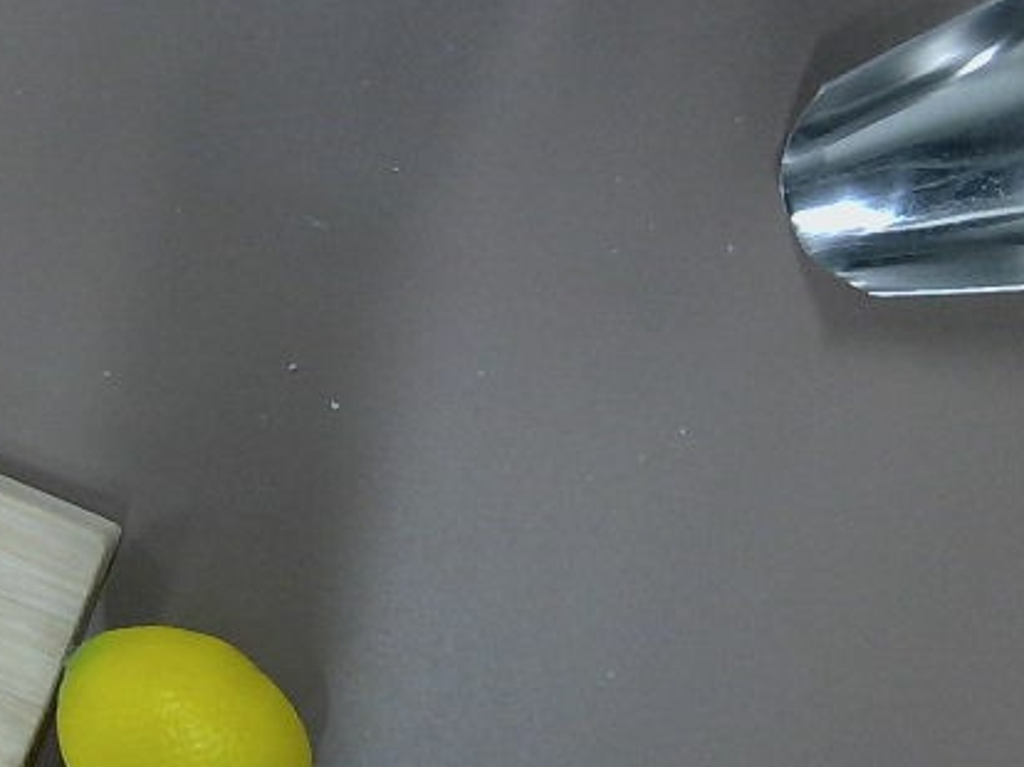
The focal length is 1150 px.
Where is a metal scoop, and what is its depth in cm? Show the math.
Location: (1005, 152)
Edge pixels: (982, 6), (995, 290)
Apparent size = sqrt((995 - 982)^2 + (290 - 6)^2) = 284 px
Physical size: about 9.0 cm
Distance from the camera = focal length * physical size / apparent size = 1150 * 9.0 / 284 = 36.4 cm
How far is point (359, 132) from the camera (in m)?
0.403
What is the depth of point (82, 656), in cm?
37.9
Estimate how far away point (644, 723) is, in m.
0.406
